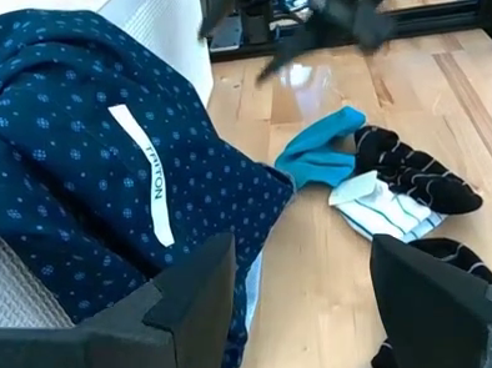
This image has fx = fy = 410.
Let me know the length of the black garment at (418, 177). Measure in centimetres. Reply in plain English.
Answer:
Maybe 14.6 cm.
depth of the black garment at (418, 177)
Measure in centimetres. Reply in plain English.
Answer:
Depth: 38.3 cm.
